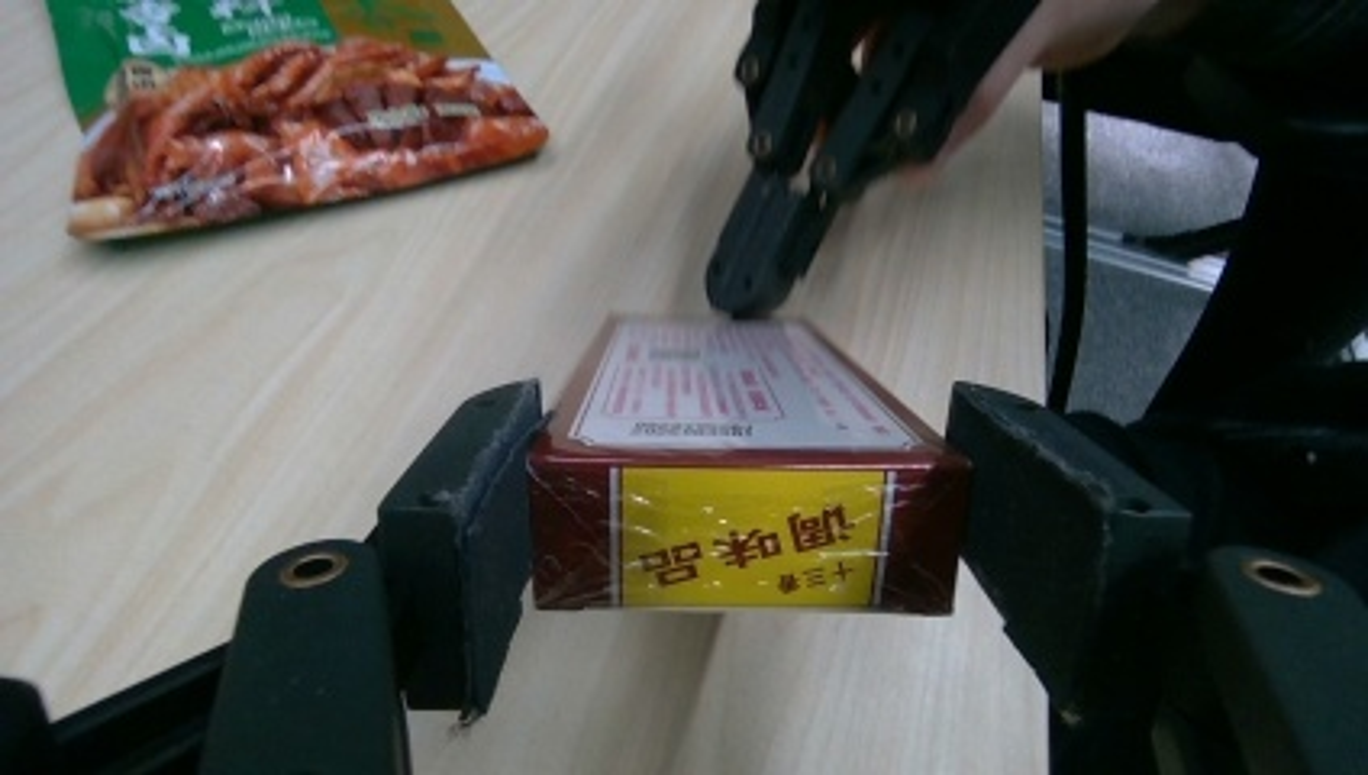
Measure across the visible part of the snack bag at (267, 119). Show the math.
Real span ≈ 17.1 cm
Edges: (79, 119), (537, 119)
Span in the image = 537 − 79 = 458 px
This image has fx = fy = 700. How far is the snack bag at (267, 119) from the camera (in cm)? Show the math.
Distance from the camera = focal length × real span ÷ span in the image = 700 × 17.1 ÷ 458 = 26.1 cm
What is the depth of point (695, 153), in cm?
28.7
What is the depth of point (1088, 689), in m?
0.068
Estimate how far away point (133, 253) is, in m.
0.228
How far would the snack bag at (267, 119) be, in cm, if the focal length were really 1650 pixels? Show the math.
Distance from the camera = focal length × real span ÷ span in the image = 1650 × 17.1 ÷ 458 = 61.6 cm
